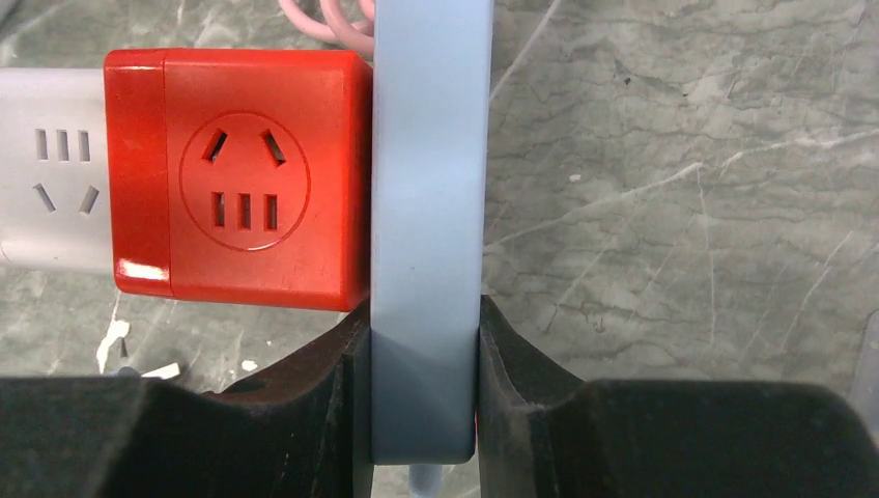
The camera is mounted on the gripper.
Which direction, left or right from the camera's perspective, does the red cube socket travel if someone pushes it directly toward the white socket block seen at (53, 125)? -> left
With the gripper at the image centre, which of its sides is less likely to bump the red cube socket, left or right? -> right
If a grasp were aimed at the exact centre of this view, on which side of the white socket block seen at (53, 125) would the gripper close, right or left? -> right
